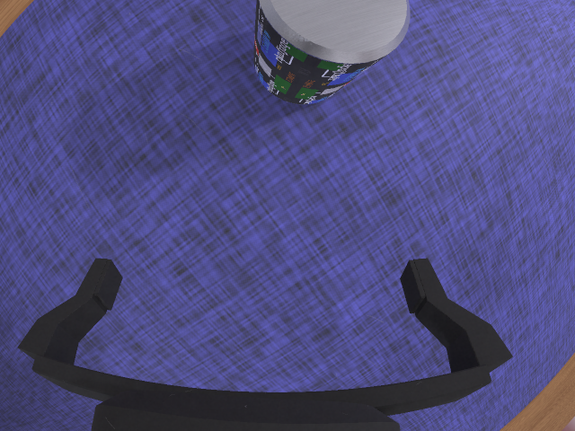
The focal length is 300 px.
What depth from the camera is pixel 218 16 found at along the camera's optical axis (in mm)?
195

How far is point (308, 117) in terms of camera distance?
0.721ft

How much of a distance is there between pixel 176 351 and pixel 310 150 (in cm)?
21.6

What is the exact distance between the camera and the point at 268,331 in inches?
9.82

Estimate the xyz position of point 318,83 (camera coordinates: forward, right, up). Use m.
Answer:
(0.151, 0.017, 0.072)

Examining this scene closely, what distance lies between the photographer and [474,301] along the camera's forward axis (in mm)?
277

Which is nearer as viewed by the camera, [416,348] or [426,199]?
[426,199]

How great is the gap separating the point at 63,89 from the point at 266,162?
7.60 inches

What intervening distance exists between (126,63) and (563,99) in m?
0.504

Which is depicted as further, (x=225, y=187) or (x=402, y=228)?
(x=402, y=228)

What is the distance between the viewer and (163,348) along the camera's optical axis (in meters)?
0.241

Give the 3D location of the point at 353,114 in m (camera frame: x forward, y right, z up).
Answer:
(0.223, 0.053, 0.081)

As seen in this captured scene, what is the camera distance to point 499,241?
0.267 meters

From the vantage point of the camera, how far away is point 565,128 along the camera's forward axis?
0.844ft

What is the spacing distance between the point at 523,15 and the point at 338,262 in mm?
382

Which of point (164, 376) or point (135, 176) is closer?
point (135, 176)

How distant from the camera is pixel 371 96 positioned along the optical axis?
0.222 m
